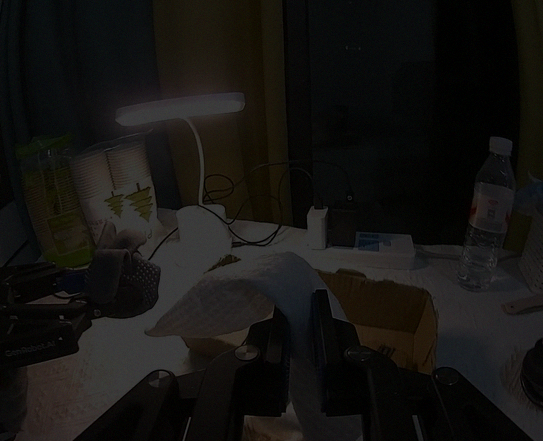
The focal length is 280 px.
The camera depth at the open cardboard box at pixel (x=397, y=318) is 298 millimeters.
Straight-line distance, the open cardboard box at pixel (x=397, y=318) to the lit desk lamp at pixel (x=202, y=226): 345 millimeters.
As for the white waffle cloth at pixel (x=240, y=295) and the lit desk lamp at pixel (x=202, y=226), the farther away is the lit desk lamp.
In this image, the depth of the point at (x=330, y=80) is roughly 737 millimeters.
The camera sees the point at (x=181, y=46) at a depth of 488 millimeters.
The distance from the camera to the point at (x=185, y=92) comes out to 537 millimeters.
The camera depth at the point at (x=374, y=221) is 919 millimeters.
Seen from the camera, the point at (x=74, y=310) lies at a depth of 138 millimeters.
